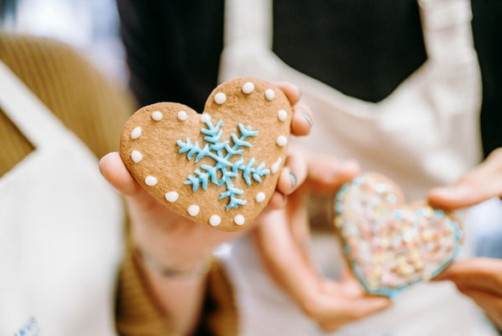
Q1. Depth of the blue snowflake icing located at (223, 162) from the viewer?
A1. Roughly 25.8 cm.

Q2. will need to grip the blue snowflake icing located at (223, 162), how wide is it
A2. Roughly 4.8 cm.

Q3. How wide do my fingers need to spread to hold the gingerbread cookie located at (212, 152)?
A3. Roughly 9.0 cm.

